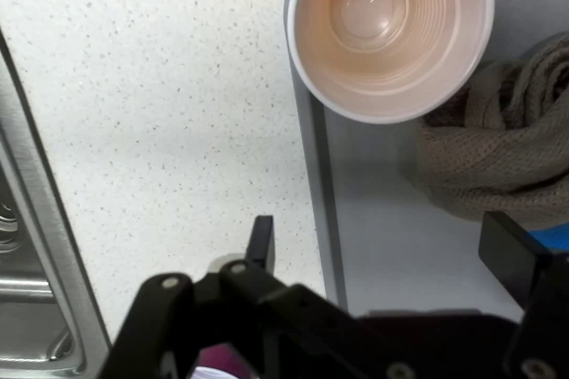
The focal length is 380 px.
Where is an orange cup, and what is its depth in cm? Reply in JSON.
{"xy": [386, 69], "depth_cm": 25.5}
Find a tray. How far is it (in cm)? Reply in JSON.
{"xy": [381, 252], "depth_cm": 38.9}
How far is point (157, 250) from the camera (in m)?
0.40
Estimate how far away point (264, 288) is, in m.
0.10
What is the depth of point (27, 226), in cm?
39.3
